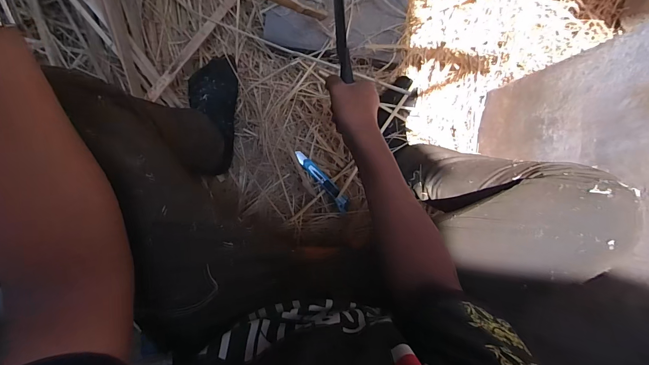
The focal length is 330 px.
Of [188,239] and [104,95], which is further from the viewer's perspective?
[188,239]

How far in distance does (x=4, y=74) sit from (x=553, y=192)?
514 millimetres

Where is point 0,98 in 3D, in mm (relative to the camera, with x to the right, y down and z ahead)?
(-182, -47, 188)

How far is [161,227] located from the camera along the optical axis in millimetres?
334

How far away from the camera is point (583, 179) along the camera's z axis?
1.316 feet

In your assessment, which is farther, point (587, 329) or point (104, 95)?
point (587, 329)

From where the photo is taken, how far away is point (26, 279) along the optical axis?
215 millimetres

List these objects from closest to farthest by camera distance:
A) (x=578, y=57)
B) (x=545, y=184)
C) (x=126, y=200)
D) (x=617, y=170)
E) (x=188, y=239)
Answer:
1. (x=126, y=200)
2. (x=188, y=239)
3. (x=545, y=184)
4. (x=617, y=170)
5. (x=578, y=57)

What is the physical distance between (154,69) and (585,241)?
772 mm

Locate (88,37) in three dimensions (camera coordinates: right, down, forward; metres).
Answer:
(-0.468, -0.287, 0.663)

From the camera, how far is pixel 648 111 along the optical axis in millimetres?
449

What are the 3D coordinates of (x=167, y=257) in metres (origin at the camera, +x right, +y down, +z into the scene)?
(-0.161, 0.077, 0.343)

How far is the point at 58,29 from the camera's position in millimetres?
659

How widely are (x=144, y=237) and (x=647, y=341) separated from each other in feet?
1.959

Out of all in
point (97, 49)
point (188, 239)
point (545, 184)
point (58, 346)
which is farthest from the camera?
point (97, 49)

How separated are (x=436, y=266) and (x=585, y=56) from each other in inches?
17.75

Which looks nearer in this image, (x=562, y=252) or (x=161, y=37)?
(x=562, y=252)

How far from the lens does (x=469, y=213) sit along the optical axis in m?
0.457

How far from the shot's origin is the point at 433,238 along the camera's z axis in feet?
1.363

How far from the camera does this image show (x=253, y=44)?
2.395ft

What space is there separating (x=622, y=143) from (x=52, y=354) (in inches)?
26.67

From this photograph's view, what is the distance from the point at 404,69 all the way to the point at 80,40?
0.675 metres

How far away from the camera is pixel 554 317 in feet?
1.603
